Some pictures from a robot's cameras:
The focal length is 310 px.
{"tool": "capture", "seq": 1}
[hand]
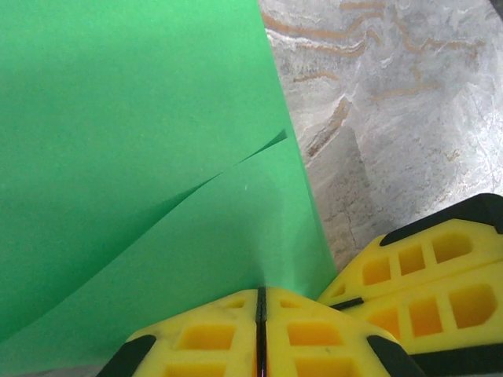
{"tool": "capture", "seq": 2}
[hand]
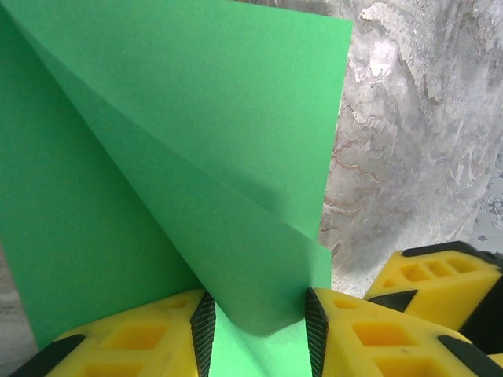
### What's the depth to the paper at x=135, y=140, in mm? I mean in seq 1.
65 millimeters

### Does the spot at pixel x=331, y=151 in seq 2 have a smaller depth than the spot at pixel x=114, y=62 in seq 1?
no

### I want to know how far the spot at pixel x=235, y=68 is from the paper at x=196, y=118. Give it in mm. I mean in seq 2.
15 millimeters

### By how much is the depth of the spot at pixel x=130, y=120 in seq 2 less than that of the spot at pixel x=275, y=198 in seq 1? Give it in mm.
32 millimeters

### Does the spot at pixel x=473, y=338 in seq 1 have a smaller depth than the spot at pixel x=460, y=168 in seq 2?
yes

